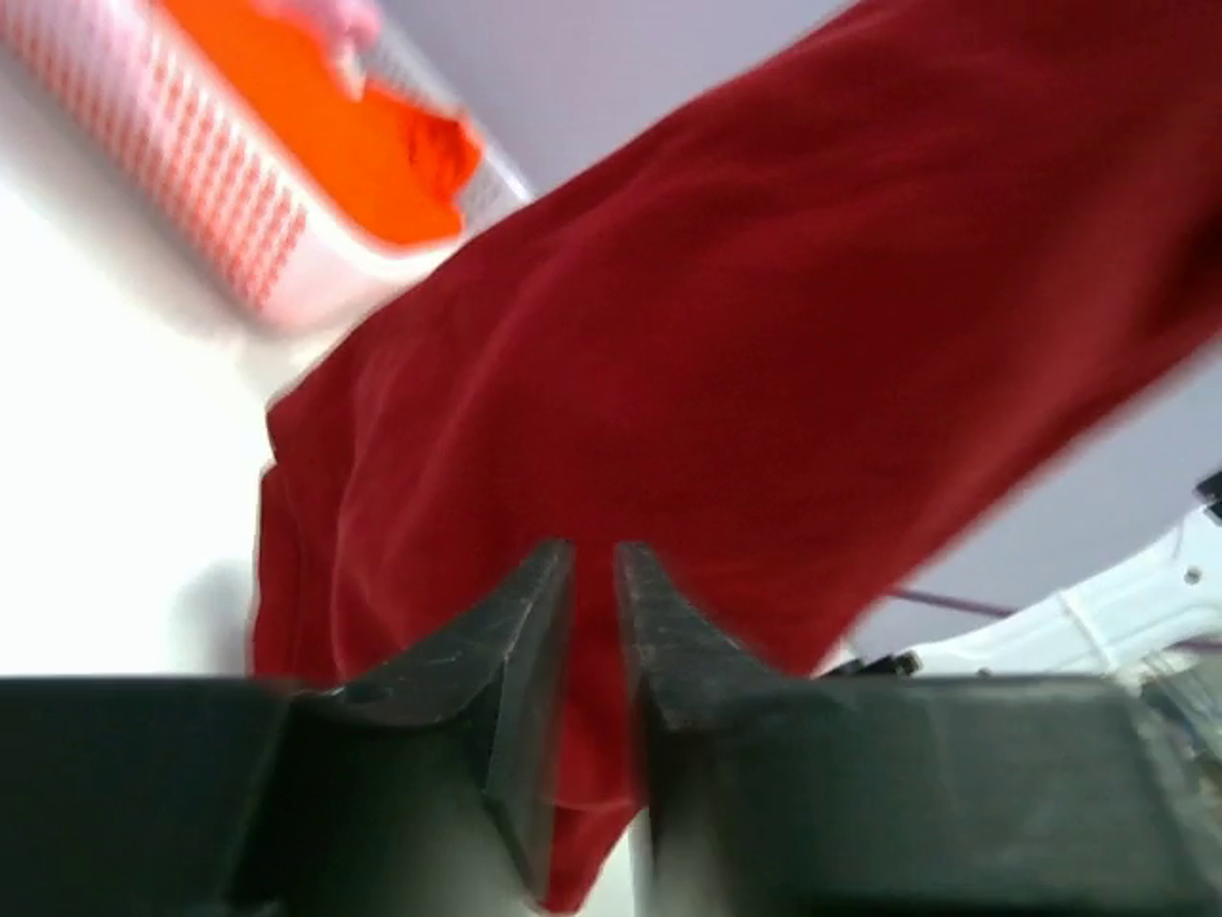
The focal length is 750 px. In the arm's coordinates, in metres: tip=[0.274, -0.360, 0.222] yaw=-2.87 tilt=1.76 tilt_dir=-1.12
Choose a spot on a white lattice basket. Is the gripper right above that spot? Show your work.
White lattice basket: pixel (117, 62)
Where the gripper would land: (151, 908)
Error right in the picture ≈ -0.206 m
Error up in the picture ≈ 0.296 m
Picture right, in the arm's axes = (cos(yaw), sin(yaw)) = (cos(-2.87), sin(-2.87)) = (-0.963, -0.268)
Picture up, in the arm's axes = (-sin(yaw), cos(yaw)) = (0.268, -0.963)
Move = error right × picture right + error up × picture up = -0.206 × (-0.963, -0.268) + 0.296 × (0.268, -0.963) = (0.278, -0.230) m
Target = tip + move = (0.274, -0.360) + (0.278, -0.230) = (0.552, -0.590) m
Distance to move = √(0.278² + (-0.230)²) = 0.361 m
Lined up (within 0.02 m)? 0.361 ≥ 0.02, so no
